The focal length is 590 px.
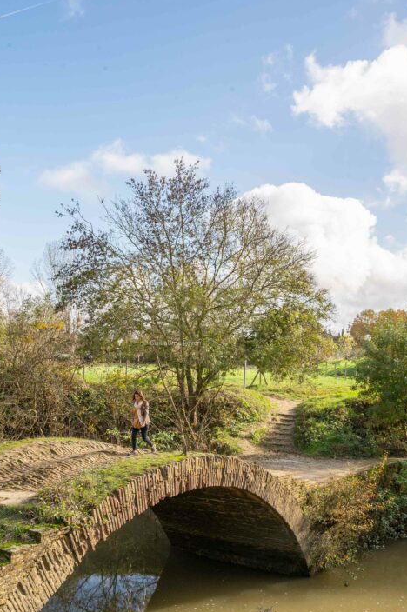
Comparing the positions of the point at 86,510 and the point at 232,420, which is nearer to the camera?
the point at 86,510

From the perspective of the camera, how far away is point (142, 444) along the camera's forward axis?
16.5m

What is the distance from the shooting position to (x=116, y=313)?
16.9 metres

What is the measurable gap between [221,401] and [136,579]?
8.91m

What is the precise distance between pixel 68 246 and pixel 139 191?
268 centimetres

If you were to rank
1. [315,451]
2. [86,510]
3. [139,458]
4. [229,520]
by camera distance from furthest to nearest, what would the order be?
[315,451] → [229,520] → [139,458] → [86,510]

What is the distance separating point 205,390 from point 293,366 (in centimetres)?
287

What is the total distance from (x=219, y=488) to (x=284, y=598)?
9.12ft

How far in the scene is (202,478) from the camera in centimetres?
985

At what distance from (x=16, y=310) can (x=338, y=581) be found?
1303cm

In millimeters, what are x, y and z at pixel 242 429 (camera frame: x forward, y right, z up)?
(20213, 1332, -4283)

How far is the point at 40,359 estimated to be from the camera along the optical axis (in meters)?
15.1

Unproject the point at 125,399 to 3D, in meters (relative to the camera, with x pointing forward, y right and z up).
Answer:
(17.03, -2.28, -2.74)

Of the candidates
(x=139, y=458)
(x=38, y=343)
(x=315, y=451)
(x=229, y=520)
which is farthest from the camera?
(x=315, y=451)

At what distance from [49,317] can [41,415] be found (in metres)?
4.68

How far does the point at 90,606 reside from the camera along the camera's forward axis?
10685 mm

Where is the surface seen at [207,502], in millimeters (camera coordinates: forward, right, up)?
(12165, 84, -4136)

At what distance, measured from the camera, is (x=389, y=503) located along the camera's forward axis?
14478 millimetres

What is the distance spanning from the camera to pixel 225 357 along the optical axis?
1715 centimetres

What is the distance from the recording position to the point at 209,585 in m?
12.2

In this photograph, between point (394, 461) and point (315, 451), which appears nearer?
point (394, 461)

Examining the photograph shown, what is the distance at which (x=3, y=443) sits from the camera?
12066 millimetres

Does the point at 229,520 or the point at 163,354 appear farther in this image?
the point at 163,354
